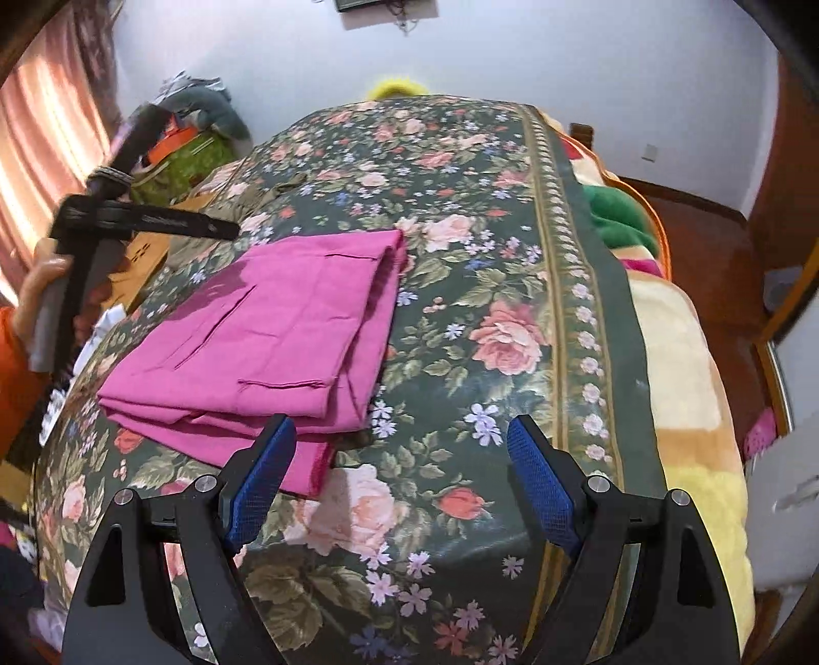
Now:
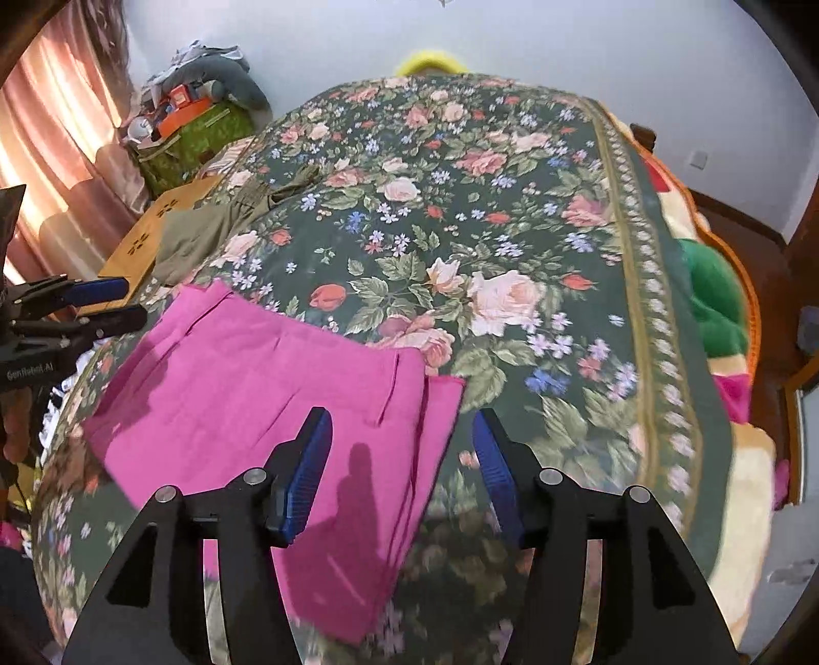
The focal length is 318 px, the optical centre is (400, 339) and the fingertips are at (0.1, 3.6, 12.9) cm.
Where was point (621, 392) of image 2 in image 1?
[531, 261]
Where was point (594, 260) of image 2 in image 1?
[512, 202]
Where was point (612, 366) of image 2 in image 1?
[523, 249]
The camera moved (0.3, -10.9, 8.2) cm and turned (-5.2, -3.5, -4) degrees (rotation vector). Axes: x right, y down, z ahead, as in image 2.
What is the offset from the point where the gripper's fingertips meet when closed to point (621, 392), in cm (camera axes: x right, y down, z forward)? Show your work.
Same point in image 1: (531, 261)
Lens distortion: too large to triangulate
Estimated depth ≈ 14.5 cm
Right of the camera ≈ 12.5 cm
Down from the camera ≈ 3.0 cm
From the fingertips = (right, down, depth) − fingertips = (12.5, 3.0, 14.5) − (0.1, 3.6, 12.9) = (12.4, -0.6, 1.6) cm
Between the fingers? no
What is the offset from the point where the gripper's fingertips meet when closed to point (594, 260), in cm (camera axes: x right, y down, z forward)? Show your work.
Same point in image 1: (512, 202)
Lens distortion: too large to triangulate
Estimated depth ≈ 20.7 cm
Right of the camera ≈ 15.0 cm
Down from the camera ≈ -6.1 cm
From the fingertips = (right, down, depth) − fingertips = (15.0, -6.1, 20.7) − (0.1, 3.6, 12.9) = (14.9, -9.7, 7.8) cm
Between the fingers? no
